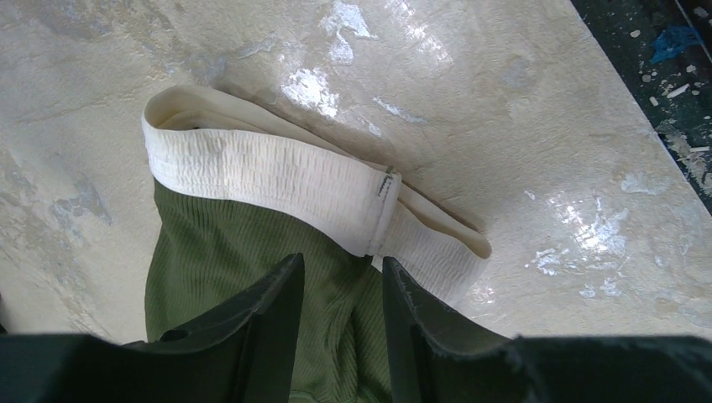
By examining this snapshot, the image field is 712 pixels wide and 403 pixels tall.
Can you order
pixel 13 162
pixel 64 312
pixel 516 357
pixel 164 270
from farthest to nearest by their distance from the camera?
pixel 64 312 → pixel 13 162 → pixel 164 270 → pixel 516 357

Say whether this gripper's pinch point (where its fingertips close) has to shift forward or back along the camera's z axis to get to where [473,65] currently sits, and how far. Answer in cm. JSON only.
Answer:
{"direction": "back", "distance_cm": 2.4}

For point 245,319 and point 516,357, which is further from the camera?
point 245,319

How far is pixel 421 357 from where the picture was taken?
61 millimetres

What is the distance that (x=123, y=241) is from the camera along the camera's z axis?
8.93 inches

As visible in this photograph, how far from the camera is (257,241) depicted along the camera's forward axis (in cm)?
16.7

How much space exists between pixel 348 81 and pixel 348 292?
0.305 feet

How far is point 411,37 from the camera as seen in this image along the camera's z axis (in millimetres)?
127

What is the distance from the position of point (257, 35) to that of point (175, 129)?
0.161ft

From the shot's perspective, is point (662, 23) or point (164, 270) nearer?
point (662, 23)

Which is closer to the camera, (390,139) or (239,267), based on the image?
(390,139)

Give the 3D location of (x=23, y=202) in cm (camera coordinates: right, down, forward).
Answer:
(-22.8, 0.0, 24.2)

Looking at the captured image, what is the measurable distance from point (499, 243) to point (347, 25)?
0.105 metres

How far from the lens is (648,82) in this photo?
123 mm

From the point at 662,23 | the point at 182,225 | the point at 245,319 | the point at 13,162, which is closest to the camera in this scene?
the point at 245,319

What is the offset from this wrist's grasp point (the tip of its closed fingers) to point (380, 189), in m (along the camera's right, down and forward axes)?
(0.015, -0.030, -0.012)

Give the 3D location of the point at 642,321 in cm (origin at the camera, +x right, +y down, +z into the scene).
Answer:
(11.5, 4.8, 14.6)

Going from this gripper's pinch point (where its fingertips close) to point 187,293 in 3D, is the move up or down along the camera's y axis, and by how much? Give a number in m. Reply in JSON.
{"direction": "down", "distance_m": 0.025}

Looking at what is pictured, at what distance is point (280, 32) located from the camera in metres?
0.140

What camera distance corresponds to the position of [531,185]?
0.136 m

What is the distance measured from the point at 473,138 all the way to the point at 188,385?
0.390ft

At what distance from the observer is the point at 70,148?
0.672ft

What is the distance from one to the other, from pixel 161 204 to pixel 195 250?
27 mm

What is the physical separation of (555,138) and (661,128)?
0.129 ft

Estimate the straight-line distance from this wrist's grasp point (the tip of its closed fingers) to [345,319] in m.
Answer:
0.039

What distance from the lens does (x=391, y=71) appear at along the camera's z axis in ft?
0.439

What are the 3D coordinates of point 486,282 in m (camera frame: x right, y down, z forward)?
(0.056, 0.035, 0.160)
